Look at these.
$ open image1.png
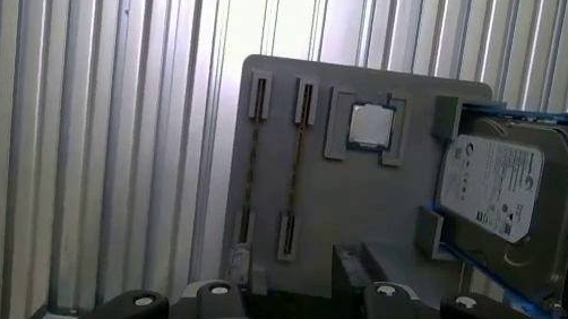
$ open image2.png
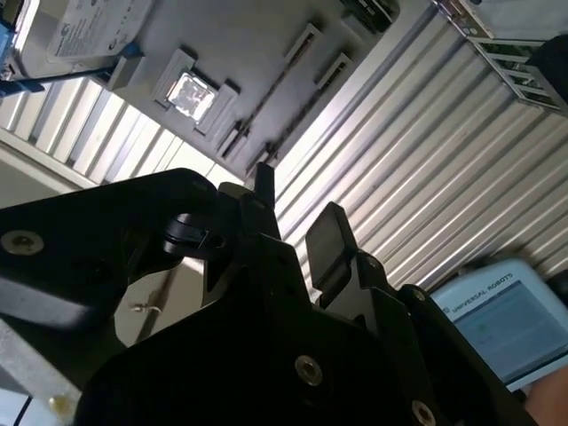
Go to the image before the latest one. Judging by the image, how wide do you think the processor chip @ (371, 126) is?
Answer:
1.3 inches
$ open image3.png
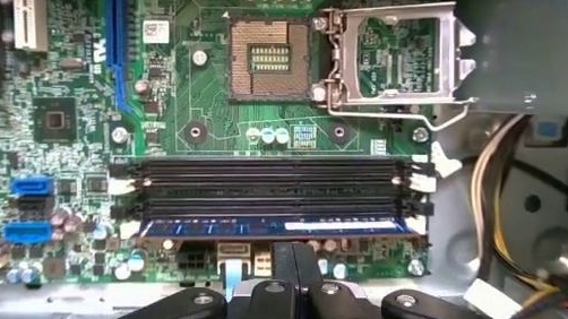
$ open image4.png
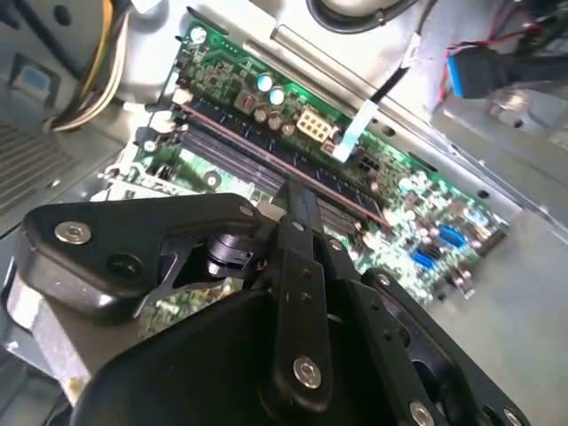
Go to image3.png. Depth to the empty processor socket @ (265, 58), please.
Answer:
9.0 inches
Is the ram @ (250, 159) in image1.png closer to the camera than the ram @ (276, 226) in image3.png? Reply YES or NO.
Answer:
NO
